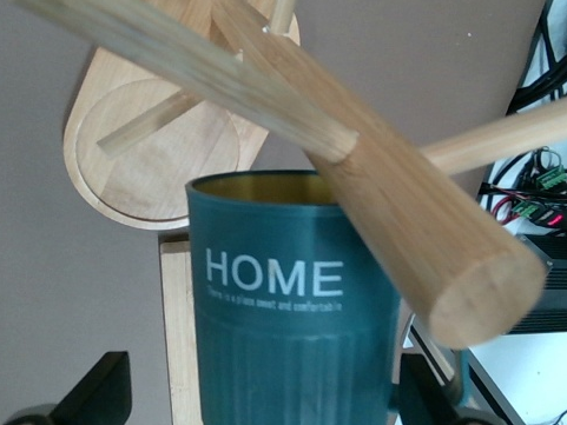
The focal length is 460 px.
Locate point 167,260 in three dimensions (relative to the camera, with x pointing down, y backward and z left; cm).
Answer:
(4.2, -39.7, 9.9)

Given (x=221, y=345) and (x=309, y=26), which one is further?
(x=309, y=26)

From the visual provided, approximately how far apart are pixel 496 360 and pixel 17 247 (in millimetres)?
666

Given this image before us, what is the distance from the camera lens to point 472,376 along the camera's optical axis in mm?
477

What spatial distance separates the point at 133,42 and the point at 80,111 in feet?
0.91

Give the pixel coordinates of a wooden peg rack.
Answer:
(266, 73)

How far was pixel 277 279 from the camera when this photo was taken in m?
0.14

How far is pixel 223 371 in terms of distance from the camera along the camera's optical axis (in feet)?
0.50

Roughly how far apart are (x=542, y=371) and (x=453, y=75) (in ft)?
2.00

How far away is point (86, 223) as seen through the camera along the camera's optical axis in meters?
0.38

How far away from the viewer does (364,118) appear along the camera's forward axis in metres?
0.13

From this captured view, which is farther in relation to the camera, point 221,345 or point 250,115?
point 221,345

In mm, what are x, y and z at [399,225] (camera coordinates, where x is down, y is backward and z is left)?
(3, -94, -24)

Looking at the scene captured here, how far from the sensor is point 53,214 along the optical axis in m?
0.36

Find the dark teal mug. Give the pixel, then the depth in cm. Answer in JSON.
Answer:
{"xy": [292, 319], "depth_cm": 13.7}

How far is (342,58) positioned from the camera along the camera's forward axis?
35.3 centimetres

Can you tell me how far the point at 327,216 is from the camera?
12.9 cm

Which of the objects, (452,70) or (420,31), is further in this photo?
(452,70)

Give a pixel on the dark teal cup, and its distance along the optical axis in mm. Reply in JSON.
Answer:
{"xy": [292, 373], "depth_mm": 141}

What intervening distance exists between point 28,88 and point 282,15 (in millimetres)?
204
